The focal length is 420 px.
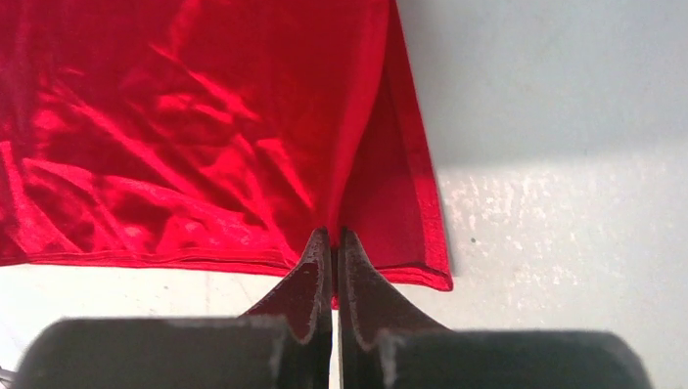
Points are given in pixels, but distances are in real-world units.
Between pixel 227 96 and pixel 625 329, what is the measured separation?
0.580 ft

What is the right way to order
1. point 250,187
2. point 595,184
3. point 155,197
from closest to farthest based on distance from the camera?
point 595,184
point 250,187
point 155,197

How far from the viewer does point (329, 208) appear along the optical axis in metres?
0.177

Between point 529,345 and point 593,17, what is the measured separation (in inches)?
4.20

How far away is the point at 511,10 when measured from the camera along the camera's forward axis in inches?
4.50

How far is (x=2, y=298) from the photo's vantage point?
0.470 meters

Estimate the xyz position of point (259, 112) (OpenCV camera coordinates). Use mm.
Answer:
(-35, -34, 175)

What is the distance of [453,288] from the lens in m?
0.175

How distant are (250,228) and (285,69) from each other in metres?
0.084

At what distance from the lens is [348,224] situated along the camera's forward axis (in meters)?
0.174

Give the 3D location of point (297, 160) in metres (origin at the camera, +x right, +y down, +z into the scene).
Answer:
(-0.020, -0.014, 0.178)

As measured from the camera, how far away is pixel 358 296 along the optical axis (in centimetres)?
8.7

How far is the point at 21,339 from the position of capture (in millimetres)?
534

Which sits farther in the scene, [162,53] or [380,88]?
[162,53]

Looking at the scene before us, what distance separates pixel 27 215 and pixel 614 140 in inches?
14.27

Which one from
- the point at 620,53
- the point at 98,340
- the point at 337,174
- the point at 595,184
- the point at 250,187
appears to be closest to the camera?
the point at 98,340

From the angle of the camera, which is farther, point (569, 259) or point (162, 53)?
point (162, 53)

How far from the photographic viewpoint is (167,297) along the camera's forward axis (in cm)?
29.0

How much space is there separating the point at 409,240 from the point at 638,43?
9.8 cm

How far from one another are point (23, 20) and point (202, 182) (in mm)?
124

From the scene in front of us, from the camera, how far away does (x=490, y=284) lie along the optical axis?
166 mm

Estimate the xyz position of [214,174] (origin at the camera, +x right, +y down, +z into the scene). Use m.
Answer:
(-0.062, -0.010, 0.202)

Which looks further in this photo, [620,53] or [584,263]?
[584,263]
